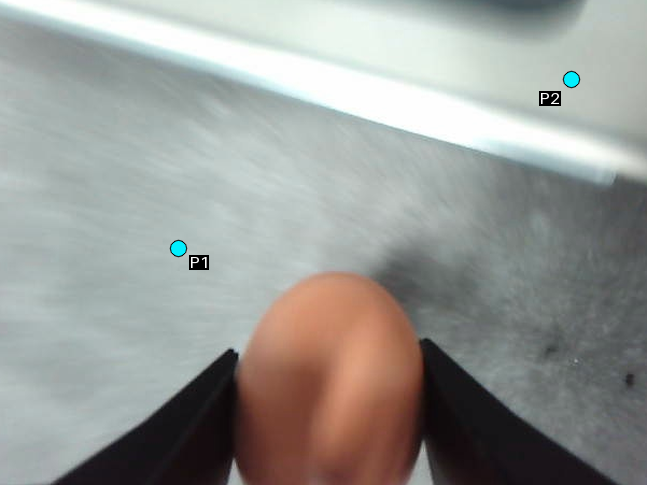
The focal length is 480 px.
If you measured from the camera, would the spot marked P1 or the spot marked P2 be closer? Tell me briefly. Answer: The spot marked P2 is nearer the lens.
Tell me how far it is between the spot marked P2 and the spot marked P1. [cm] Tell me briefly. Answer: It comes to 14.4 cm.
